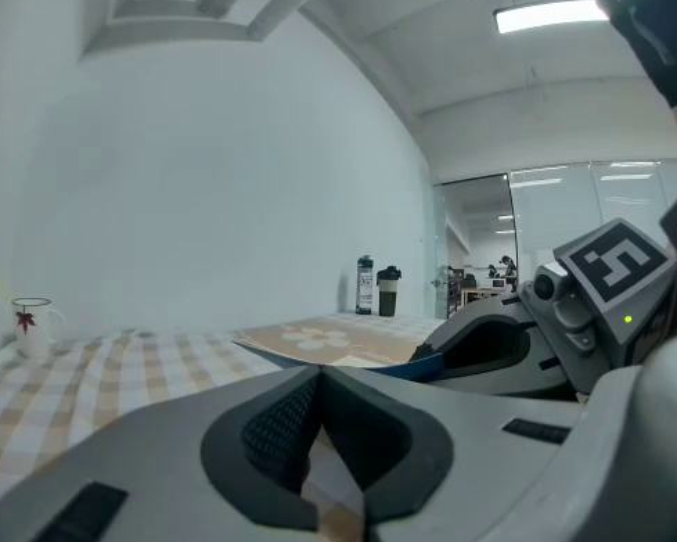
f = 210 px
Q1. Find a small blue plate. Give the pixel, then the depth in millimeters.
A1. I don't see the small blue plate anywhere in the frame.

Q2. How much distance lies between the surface at (346,151) and the white wall at (227,182), point to point (millimeters)?
A2. 705 mm

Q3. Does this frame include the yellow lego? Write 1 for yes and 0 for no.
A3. 0

Q4. Can you tell how far the surface at (302,86) is from the camera (millimeters)?
A4. 739 mm

Q5. What depth does the camera see the surface at (222,265) at (millimeters)?
A5. 529 mm

